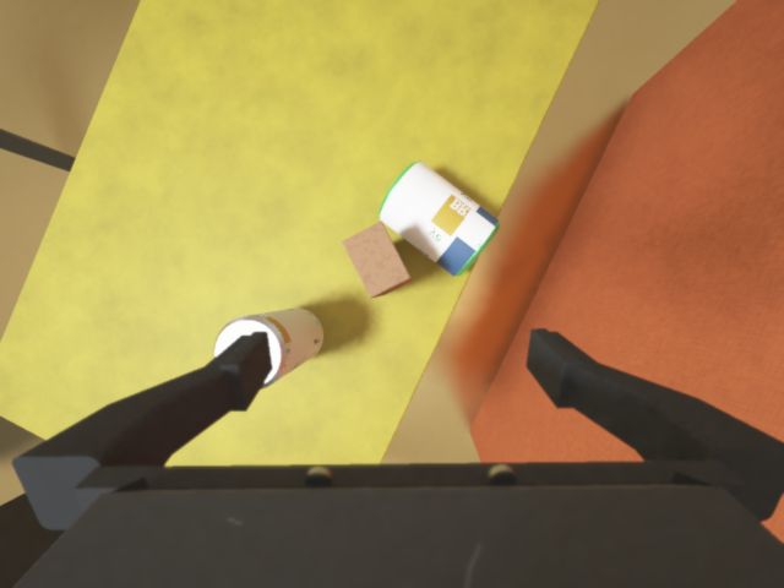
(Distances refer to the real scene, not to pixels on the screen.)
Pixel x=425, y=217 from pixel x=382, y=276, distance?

0.086 metres

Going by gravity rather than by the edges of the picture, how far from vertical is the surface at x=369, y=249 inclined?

90°

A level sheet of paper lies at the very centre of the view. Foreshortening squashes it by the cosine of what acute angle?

4°

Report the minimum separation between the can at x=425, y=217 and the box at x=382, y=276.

0.008 metres

